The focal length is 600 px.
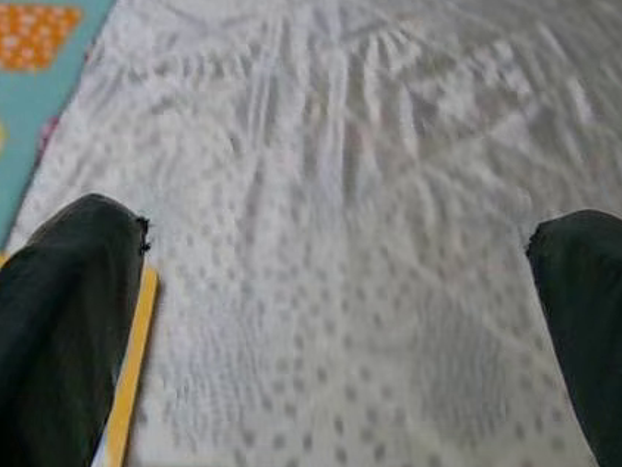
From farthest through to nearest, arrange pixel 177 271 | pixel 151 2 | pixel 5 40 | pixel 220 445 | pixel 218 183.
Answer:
pixel 151 2, pixel 5 40, pixel 218 183, pixel 177 271, pixel 220 445

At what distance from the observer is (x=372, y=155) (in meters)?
0.53

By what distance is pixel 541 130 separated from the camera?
1.930 ft

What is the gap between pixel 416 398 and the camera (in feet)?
1.23

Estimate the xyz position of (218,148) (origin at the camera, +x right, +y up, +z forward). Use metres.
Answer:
(-0.079, 0.074, 0.513)

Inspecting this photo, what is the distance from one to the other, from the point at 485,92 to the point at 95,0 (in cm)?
44.7

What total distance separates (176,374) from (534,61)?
1.776 ft

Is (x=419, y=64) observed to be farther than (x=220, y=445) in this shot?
Yes

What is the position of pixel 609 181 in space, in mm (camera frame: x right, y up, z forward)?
(269, 47, 546)

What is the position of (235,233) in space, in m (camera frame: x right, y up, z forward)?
(-0.057, 0.000, 0.448)

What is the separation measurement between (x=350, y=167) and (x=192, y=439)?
266mm

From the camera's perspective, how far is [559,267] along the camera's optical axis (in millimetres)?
95

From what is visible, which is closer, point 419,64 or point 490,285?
point 490,285

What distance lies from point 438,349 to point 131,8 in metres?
0.51

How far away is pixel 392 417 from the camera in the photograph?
364 mm

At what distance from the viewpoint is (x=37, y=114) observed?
1.689ft

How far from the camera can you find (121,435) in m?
0.33

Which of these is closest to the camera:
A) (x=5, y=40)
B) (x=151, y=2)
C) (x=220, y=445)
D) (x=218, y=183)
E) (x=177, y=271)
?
(x=220, y=445)

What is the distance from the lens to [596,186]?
54.0 centimetres

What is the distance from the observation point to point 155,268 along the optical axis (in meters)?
0.42

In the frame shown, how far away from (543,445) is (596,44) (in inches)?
21.77

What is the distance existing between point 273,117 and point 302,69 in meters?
0.09

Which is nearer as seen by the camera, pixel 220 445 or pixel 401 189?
pixel 220 445
